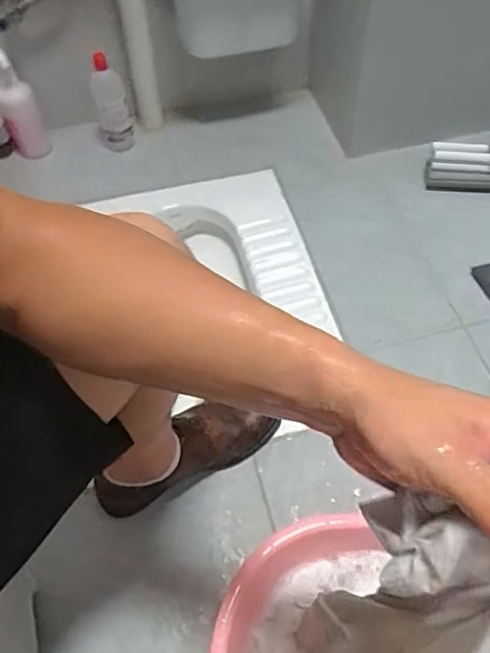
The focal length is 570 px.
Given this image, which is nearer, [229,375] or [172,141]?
[229,375]

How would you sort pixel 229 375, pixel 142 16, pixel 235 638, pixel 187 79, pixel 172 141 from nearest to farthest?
pixel 229 375
pixel 235 638
pixel 142 16
pixel 187 79
pixel 172 141

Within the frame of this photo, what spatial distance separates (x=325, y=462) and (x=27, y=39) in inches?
35.44

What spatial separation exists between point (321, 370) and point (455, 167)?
3.082 feet

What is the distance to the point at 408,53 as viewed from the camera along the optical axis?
133.9 cm

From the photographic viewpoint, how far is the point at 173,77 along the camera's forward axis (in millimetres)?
1107

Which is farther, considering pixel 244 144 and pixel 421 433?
pixel 244 144

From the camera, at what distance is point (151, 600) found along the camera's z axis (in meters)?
0.75

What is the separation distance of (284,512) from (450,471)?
2.040 feet

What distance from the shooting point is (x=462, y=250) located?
1.04 meters

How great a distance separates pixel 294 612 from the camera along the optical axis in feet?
2.15

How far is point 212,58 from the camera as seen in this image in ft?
3.47

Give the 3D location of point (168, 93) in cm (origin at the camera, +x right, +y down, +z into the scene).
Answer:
(-15.7, -47.7, 113.6)

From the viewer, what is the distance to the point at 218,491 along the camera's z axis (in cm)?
81.0

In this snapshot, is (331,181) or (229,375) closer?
(229,375)

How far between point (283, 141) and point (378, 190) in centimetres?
25.4

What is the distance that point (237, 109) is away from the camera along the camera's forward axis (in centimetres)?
124.2

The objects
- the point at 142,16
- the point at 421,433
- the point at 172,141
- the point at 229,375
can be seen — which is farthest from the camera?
the point at 172,141

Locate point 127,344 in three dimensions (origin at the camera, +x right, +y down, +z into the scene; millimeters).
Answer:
(-68, 10, 331)

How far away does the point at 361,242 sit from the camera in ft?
3.46

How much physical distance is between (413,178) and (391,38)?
0.40 m

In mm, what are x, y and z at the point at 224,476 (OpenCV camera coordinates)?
(-28, 213, 827)

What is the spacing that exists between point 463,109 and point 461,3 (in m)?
0.39
